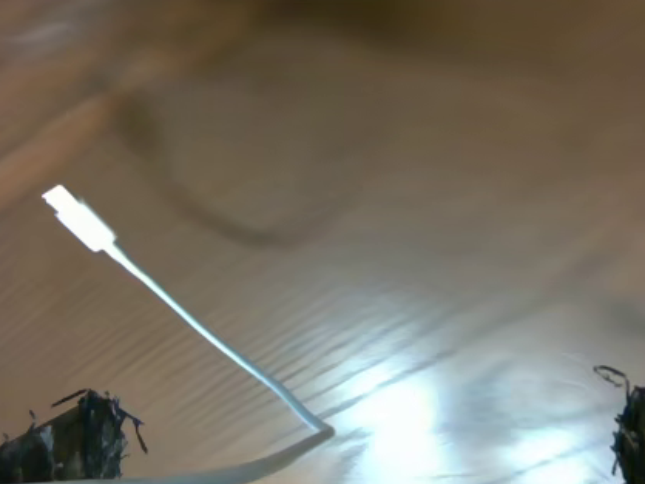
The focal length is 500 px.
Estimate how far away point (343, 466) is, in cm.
24.1
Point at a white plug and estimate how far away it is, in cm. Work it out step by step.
Pixel: (79, 219)
Edge pixels: (50, 190), (109, 249)
Apparent size = √((109 - 50)² + (249 - 190)²) = 83 px
Physical size ≈ 3.6 cm
Distance from the camera = focal length · physical size / apparent size = 500 · 3.6 / 83 = 21.7 cm
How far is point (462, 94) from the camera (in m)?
0.20
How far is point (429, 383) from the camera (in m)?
0.23
